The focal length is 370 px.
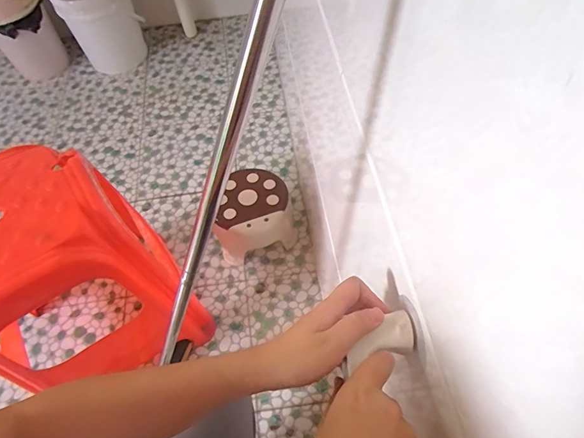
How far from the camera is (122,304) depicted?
906 millimetres

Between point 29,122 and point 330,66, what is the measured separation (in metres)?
1.090

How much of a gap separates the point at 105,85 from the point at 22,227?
1.074m

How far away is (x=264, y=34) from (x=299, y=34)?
1414 mm

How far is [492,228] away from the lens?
1042 millimetres

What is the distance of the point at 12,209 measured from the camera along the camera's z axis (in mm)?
526

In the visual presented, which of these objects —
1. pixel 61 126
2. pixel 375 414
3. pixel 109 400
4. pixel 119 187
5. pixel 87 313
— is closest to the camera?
pixel 375 414

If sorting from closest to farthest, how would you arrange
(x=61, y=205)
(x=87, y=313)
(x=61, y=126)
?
(x=61, y=205)
(x=87, y=313)
(x=61, y=126)

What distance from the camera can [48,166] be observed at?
570 millimetres

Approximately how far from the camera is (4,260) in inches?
18.52

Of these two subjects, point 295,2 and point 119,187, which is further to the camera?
point 295,2

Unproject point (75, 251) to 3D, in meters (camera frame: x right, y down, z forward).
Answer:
(-0.296, 0.045, 0.497)

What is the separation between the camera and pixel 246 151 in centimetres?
118.8

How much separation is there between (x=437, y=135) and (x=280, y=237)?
25.24 inches

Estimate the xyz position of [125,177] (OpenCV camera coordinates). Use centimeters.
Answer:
(-51.7, -12.9, 114.3)

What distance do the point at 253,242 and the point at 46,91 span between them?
110.0cm

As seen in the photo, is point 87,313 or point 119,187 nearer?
point 87,313

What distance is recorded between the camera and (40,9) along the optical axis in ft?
3.907

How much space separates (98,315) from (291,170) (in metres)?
0.657

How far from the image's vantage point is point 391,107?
1285 millimetres

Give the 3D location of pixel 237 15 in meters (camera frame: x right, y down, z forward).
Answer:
(-0.234, -0.861, 1.618)

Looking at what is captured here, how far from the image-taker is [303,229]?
1.022 m

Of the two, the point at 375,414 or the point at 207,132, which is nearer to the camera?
the point at 375,414
